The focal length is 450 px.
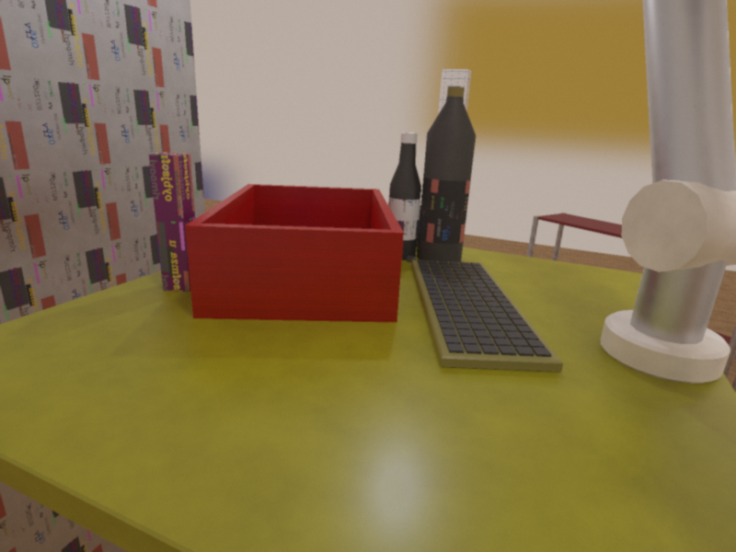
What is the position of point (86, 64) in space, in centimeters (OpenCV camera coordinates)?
(-55.7, -41.7, 88.8)

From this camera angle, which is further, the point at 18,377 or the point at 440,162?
the point at 440,162

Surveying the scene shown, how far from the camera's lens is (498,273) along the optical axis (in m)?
0.806

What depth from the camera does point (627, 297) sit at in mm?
719

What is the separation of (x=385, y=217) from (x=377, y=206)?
0.133 metres

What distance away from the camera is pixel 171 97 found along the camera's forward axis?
1087 millimetres

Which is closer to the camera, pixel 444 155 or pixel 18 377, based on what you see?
pixel 18 377

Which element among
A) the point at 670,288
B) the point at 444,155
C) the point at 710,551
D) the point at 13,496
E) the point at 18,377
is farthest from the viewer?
the point at 13,496

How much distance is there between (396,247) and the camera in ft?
1.815

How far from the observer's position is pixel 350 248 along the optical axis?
1.807 ft

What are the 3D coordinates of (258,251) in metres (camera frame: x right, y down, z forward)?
(-0.133, -0.030, 0.545)

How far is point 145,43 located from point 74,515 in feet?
3.324

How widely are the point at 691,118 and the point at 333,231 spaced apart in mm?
390

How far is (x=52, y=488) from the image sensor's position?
12.26 inches

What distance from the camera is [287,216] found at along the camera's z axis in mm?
901

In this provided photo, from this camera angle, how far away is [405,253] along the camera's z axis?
0.854 m

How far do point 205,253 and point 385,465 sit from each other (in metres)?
0.338

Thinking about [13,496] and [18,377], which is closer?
[18,377]

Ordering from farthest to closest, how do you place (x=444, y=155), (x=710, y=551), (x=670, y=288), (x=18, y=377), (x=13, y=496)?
(x=13, y=496) → (x=444, y=155) → (x=670, y=288) → (x=18, y=377) → (x=710, y=551)

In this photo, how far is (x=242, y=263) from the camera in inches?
21.62

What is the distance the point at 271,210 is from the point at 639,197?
63.7 cm

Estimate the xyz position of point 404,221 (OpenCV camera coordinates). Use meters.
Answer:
(0.067, -0.101, 0.833)

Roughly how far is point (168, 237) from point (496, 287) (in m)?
0.482
